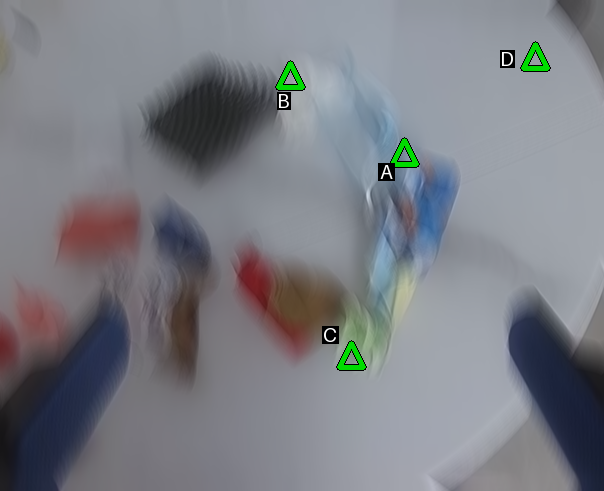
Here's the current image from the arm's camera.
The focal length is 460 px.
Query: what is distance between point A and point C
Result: 21.5 cm
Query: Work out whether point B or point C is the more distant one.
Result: Point B
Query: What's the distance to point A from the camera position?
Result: 44.6 cm
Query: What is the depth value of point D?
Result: 51.9 cm
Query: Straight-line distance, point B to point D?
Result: 33.6 cm
